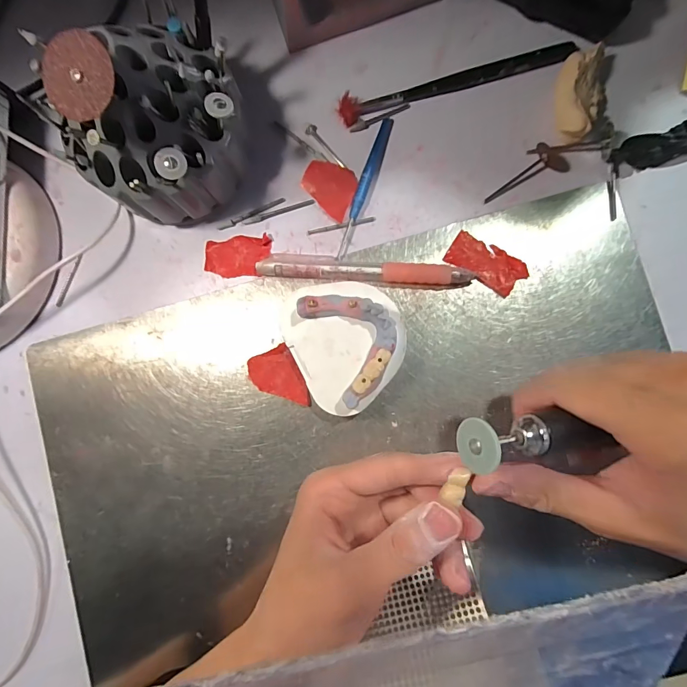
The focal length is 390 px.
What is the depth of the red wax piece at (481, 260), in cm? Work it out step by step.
Edge pixels: (457, 235), (527, 278)
Actual size across the view ≈ 5.1 cm
Size in the image = √((527 - 457)² + (278 - 235)²) = 82 px
Distance = focal length × actual size / size in the image = 390 × 5.1 / 82 = 24.3 cm
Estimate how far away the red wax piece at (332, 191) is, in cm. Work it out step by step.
Edge pixels: (301, 179), (352, 199)
Actual size across the view ≈ 3.6 cm
Size in the image = √((352 - 301)² + (199 - 179)²) = 55 px
Distance = focal length × actual size / size in the image = 390 × 3.6 / 55 = 25.5 cm
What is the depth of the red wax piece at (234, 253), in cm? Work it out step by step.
Edge pixels: (205, 255), (270, 253)
Actual size across the view ≈ 4.3 cm
Size in the image = √((270 - 205)² + (255 - 253)²) = 65 px
Distance = focal length × actual size / size in the image = 390 × 4.3 / 65 = 25.8 cm
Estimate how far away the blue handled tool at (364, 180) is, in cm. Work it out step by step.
Edge pixels: (392, 118), (336, 257)
Actual size across the view ≈ 9.7 cm
Size in the image = √((392 - 336)² + (257 - 118)²) = 150 px
Distance = focal length × actual size / size in the image = 390 × 9.7 / 150 = 25.2 cm
